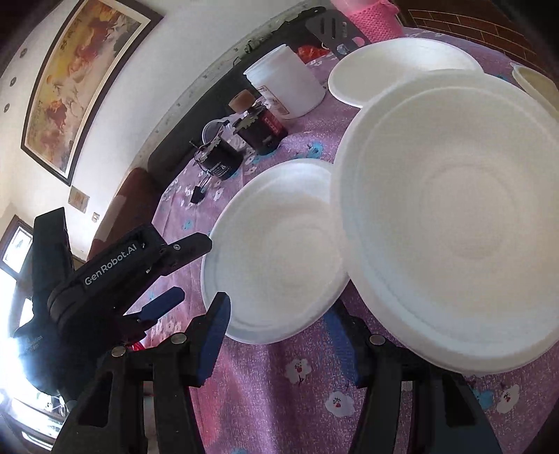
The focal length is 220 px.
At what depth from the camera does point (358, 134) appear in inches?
3.88

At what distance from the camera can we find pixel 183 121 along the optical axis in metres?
1.24

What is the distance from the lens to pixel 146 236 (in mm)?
98

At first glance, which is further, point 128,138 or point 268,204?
point 128,138

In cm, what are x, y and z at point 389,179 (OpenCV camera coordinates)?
(6.2, -3.4, 10.3)

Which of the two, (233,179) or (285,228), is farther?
(233,179)

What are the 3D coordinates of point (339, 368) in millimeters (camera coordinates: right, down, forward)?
(39, 78, 111)

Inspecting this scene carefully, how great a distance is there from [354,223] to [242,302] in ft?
0.32

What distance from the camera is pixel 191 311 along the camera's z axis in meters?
0.23

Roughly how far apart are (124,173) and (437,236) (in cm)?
224.1

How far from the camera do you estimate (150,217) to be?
1457mm

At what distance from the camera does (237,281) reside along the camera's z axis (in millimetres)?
162

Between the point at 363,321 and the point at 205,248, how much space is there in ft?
0.40

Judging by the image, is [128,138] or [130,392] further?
[128,138]

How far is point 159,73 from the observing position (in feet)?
3.37

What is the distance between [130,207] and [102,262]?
5.317ft

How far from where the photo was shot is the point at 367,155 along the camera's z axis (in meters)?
0.10
